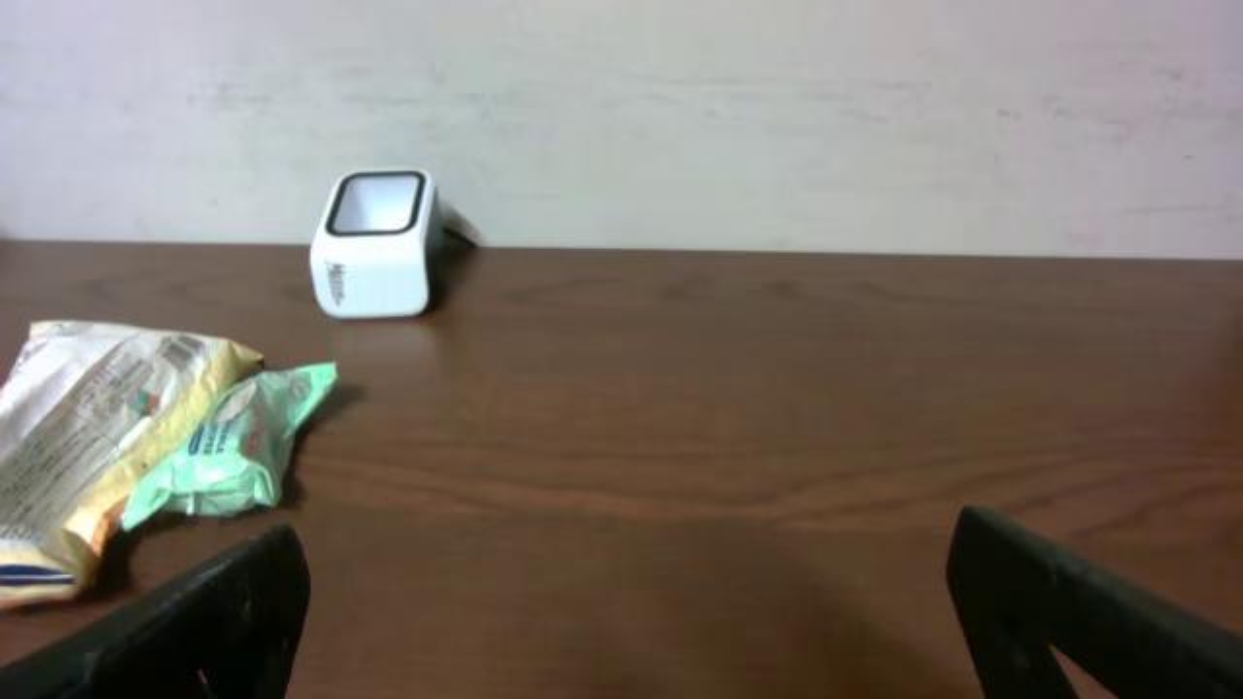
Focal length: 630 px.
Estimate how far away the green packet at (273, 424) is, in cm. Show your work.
True span ~ 11.0 cm
Edge pixels: (187, 513), (333, 363)
Span in pixels = sqrt((333 - 187)**2 + (513 - 363)**2) = 209 px
Distance from the camera = focal length * true span / span in pixels = 630 * 11.0 / 209 = 33.2 cm
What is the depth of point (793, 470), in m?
0.344
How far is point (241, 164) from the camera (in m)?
0.595
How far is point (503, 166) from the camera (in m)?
0.575
